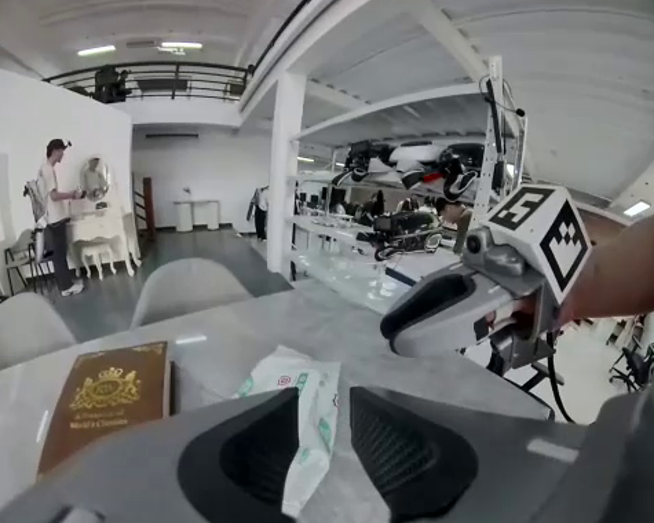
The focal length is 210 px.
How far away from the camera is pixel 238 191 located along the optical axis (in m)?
5.098

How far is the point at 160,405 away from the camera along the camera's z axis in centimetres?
16.5

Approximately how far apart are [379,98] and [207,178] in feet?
13.655

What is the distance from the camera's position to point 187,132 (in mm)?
3979

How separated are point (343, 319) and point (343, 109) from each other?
3819 mm

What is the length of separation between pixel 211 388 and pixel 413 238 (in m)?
1.271

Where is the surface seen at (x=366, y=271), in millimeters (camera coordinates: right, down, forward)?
(428, 107, 2204)

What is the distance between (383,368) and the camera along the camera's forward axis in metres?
0.336

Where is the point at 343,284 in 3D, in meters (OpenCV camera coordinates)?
(0.152, 0.207, 1.891)

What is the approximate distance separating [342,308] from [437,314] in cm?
38.9

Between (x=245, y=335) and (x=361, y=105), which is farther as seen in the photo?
(x=361, y=105)

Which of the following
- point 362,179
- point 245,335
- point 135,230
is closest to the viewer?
point 245,335

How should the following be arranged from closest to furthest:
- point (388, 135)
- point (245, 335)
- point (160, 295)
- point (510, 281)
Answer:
1. point (510, 281)
2. point (245, 335)
3. point (160, 295)
4. point (388, 135)

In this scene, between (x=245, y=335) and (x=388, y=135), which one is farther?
(x=388, y=135)

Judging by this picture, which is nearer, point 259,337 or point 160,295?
point 259,337

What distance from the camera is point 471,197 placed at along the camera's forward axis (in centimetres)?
84.4

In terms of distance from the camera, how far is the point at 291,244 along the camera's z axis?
2.781m

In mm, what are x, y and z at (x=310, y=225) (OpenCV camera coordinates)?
(-154, -344, 1940)

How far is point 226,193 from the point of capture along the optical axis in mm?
4958

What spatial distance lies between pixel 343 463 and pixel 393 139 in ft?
7.239

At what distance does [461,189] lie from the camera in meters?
0.794

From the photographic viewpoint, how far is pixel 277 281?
103.68 inches

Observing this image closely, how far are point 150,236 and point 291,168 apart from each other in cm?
370.0
